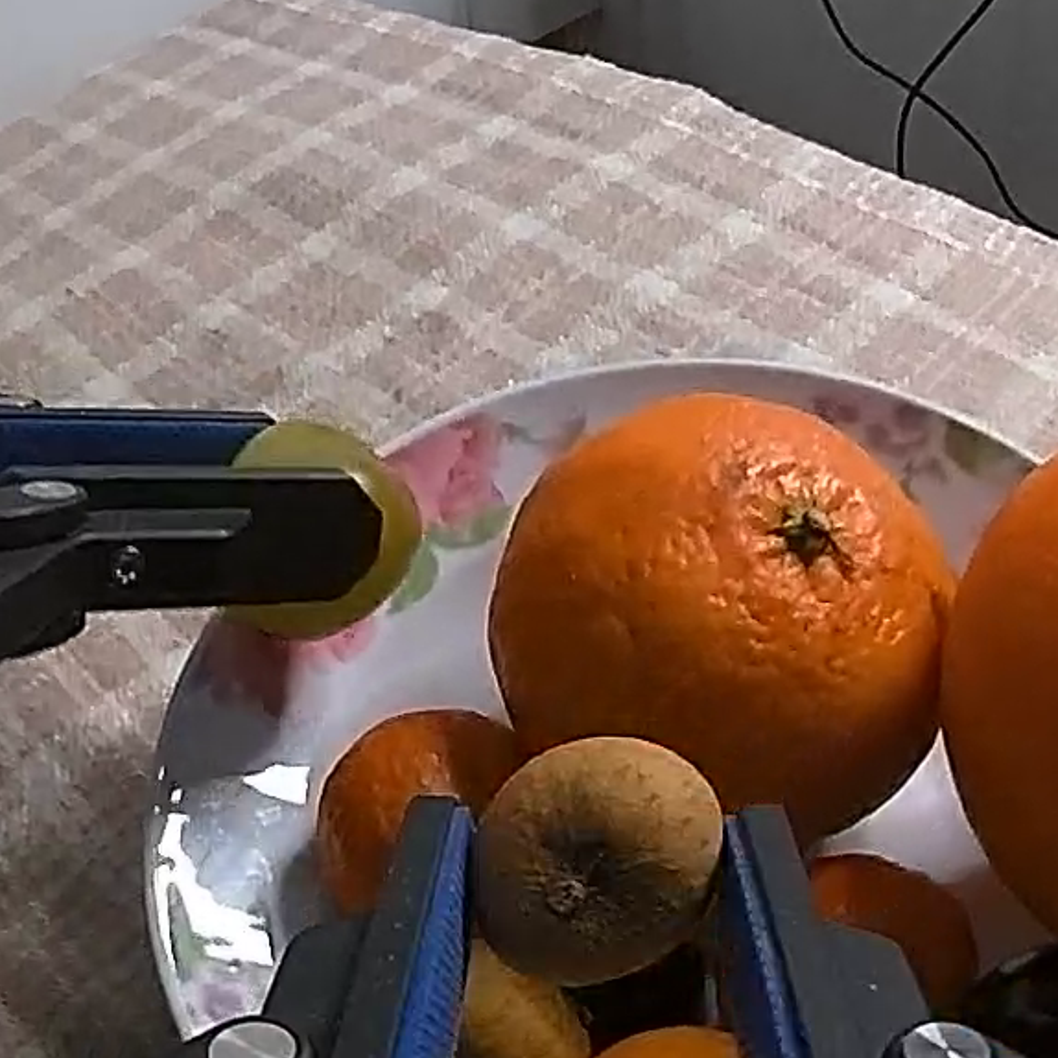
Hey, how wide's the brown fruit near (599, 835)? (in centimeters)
2.5cm
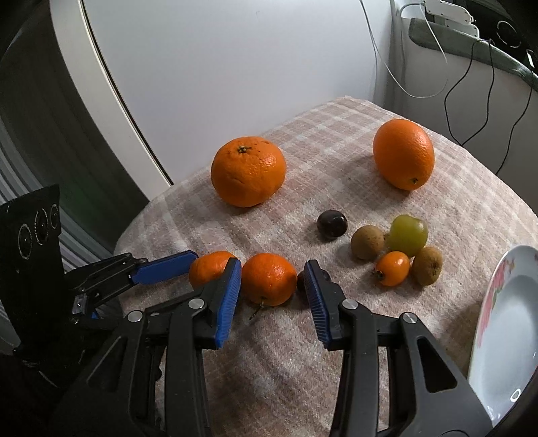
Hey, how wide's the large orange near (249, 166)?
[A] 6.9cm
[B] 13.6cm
A
